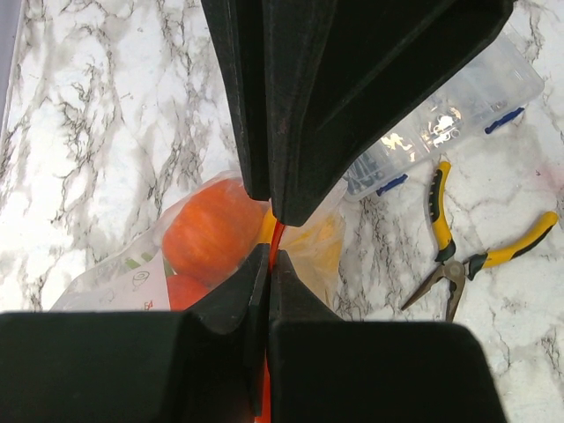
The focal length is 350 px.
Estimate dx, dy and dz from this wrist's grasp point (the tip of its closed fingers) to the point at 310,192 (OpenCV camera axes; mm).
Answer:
(14, -25, -48)

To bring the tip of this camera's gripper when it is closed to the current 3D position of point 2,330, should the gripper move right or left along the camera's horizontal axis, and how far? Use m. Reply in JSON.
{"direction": "left", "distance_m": 0.021}

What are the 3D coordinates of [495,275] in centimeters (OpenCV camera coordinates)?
(19.9, 5.6, 32.1)

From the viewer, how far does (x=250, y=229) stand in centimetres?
24.7

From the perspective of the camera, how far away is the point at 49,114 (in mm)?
418

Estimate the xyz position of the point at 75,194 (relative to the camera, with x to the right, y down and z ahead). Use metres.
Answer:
(-0.242, -0.025, 0.395)

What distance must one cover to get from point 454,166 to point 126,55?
1.304ft

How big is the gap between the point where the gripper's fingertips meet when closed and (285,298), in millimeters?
60

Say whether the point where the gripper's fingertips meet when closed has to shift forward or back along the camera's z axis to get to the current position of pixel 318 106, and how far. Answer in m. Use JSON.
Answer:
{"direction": "back", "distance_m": 0.069}

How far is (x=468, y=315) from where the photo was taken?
1.046ft

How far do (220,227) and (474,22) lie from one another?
18.5 centimetres

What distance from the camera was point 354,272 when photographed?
0.339 m

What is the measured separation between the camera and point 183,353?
35 millimetres

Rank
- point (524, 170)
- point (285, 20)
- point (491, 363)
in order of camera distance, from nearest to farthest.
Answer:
point (285, 20) < point (491, 363) < point (524, 170)

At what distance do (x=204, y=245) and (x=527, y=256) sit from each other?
0.295m

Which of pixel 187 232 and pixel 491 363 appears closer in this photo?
pixel 187 232

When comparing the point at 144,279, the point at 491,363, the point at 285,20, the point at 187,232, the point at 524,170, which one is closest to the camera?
the point at 285,20

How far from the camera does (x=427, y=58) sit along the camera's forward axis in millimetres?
91

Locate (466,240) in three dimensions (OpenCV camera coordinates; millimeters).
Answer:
(175, 23, 330)

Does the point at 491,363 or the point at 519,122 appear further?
the point at 519,122

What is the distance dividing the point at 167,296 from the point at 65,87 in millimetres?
379

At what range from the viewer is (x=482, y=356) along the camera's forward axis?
0.107ft

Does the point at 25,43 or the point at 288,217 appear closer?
the point at 288,217

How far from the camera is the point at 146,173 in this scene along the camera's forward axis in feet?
1.269

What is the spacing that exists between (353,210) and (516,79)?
0.618ft

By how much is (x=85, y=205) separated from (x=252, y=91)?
376 mm

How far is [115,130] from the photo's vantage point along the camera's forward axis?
40.2 centimetres
